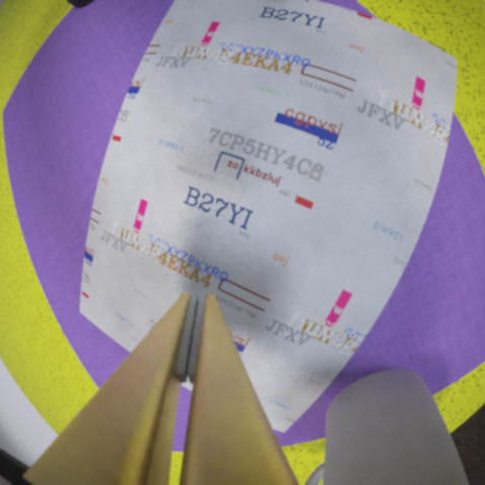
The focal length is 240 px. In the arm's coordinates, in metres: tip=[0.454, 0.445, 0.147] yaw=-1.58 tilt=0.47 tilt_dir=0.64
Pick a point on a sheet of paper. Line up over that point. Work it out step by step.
Sheet of paper: at (269, 183)
Going straight down, the gripper lands at: (241, 261)
Offset right in the image ≈ 0.014 m
Offset up in the image ≈ 0.043 m
Image right, in the arm's axes = (cos(yaw), sin(yaw)) = (cos(-1.58), sin(-1.58)) = (-0.009, -1.000)
Image up, in the arm's axes = (-sin(yaw), cos(yaw)) = (1.000, -0.009)
Move = offset right · image right + offset up · image up = 0.014 · (-0.009, -1.000) + 0.043 · (1.000, -0.009) = (0.043, -0.014) m
Target = tip + move = (0.454, 0.445) + (0.043, -0.014) = (0.497, 0.431) m
Length of the move = √(0.043² + (-0.014)²) = 0.045 m
Lined up already (within 0.02 m)? 0.045 ≥ 0.02, so no
